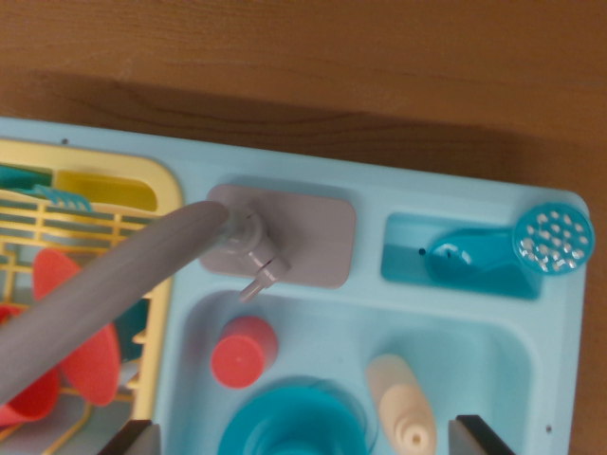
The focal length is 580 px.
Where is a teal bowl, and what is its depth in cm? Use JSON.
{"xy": [298, 421], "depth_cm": 37.5}
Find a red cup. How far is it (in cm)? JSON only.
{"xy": [243, 354], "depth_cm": 33.6}
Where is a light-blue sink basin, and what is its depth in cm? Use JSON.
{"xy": [492, 354], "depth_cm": 38.6}
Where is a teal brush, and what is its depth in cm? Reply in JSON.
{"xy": [531, 246], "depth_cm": 31.7}
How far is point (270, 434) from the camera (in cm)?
37.1
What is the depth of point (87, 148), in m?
0.329
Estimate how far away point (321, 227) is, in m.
0.315
